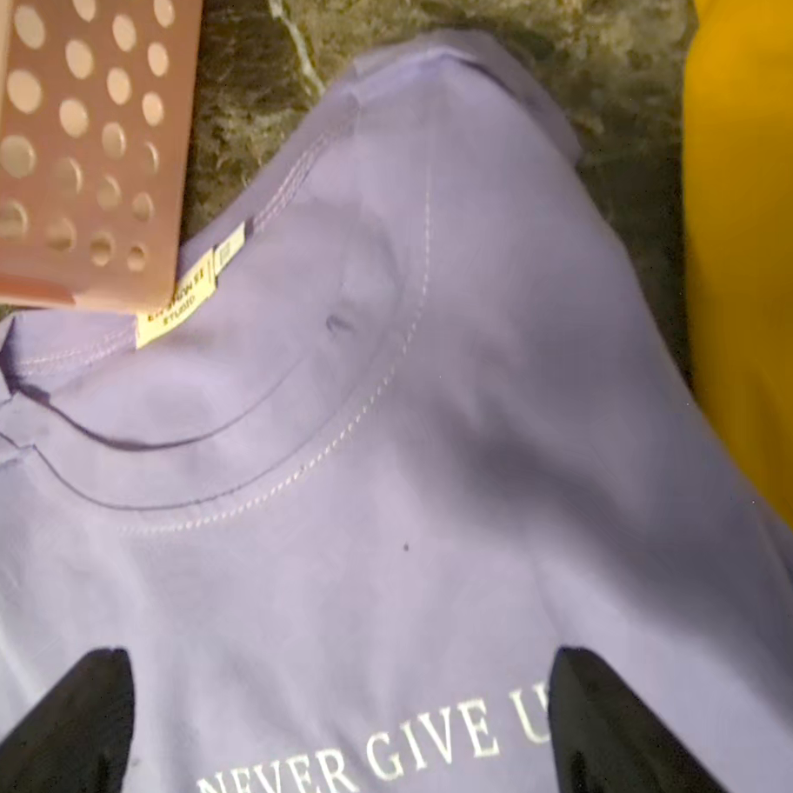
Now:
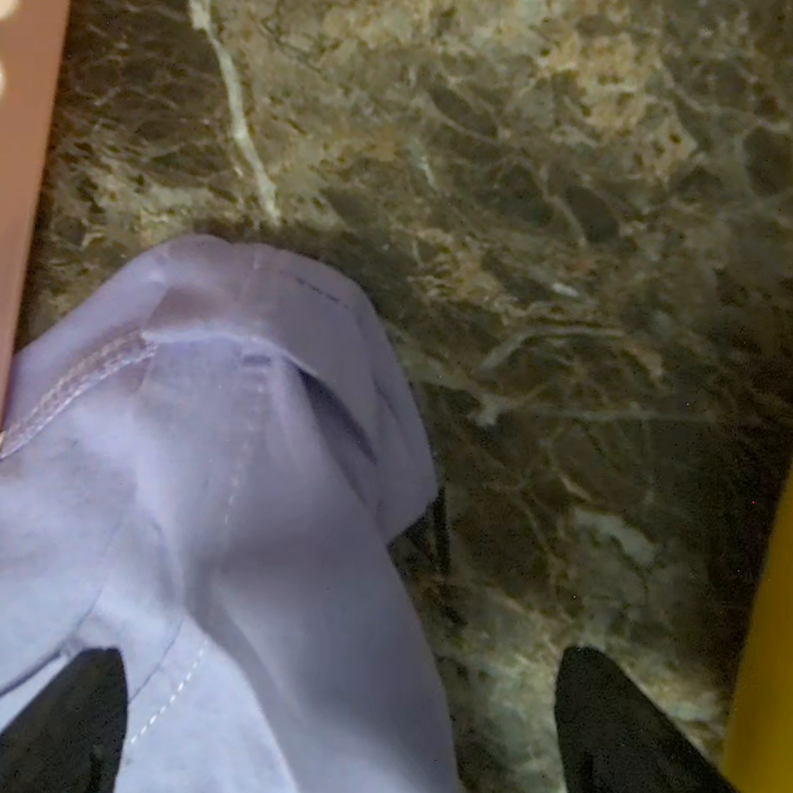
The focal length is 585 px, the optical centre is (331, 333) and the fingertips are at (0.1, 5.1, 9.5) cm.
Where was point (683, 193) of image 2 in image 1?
[593, 11]
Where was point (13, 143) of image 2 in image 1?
[174, 101]
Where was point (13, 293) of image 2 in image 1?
[177, 200]
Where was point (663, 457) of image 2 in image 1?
[615, 185]
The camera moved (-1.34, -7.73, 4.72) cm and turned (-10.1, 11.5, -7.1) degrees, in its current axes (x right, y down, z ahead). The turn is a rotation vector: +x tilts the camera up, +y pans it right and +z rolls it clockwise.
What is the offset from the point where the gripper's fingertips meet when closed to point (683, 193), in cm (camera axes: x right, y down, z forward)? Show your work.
Same point in image 1: (593, 11)
Lens distortion: small, but non-square pixels can throw off triangulation
Depth by eye: about 10.6 cm
Right of the camera = (x - centre x) * depth / focal length = (683 - 331) * 10.6 / 585 = 6.4 cm
Down from the camera = (y - centre y) * depth / focal length = (193 - 333) * 10.6 / 585 = -2.5 cm
From the fingertips = (right, down, depth) - fingertips = (6.4, -2.5, 10.6) - (0.1, 5.1, 9.5) = (6.3, -7.6, 1.1) cm
Between the fingers? no
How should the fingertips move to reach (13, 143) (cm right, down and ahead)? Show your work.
Same point in image 1: (174, 101)
Lens distortion: small
With the camera's turn undone = (174, 101) rotated by (10.1, -11.5, 7.1) degrees = (59, -84)
Shift in y = -84 - 143 = -227 px
Pixels from centre = -84 - 333 = -417 px
Depth = (focal length * move down - pixels from centre * move ahead) / shift = (585 * (-7.73) - (-417) * 4.72) / (-227) = (-4522.05 - (-1968.24)) / (-227) = -2553.81 / (-227) = 11.3 cm
Right of the camera: about -6.2 cm
Down from the camera: about -3.4 cm
From the fingertips = (right, down, depth) - fingertips = (-6.2, -3.4, 11.3) - (0.1, 5.1, 9.5) = (-6.3, -8.5, 1.8) cm
Between the fingers? no
